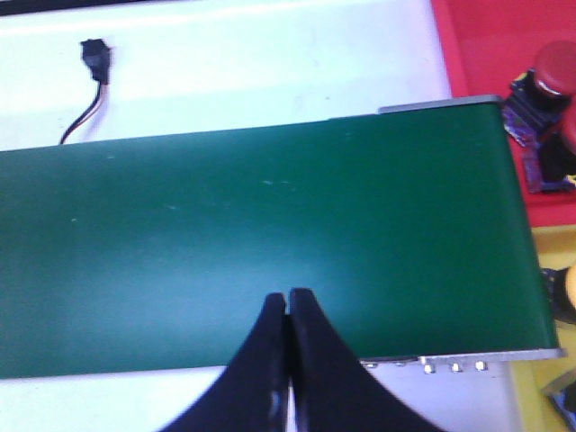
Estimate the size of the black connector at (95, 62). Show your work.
Real size ≈ 3.6 cm
Endpoints: (95, 40), (95, 80)
Size in pixels = 80 − 40 = 40 px
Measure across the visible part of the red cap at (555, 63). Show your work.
Real size ≈ 3.3 cm
Endpoints: (555, 41), (555, 91)
Size in pixels = 91 − 41 = 50 px
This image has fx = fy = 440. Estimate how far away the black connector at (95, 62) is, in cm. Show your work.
Distance = focal length × real size / size in pixels = 440 × 3.6 / 40 = 39.6 cm
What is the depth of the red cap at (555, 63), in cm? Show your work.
Distance = focal length × real size / size in pixels = 440 × 3.3 / 50 = 29.0 cm
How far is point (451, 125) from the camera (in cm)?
28.0
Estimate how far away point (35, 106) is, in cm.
39.1
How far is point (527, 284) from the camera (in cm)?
24.9
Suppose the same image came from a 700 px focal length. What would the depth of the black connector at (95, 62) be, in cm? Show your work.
Distance = focal length × real size / size in pixels = 700 × 3.6 / 40 = 63.0 cm
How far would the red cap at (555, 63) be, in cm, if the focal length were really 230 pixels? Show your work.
Distance = focal length × real size / size in pixels = 230 × 3.3 / 50 = 15.2 cm
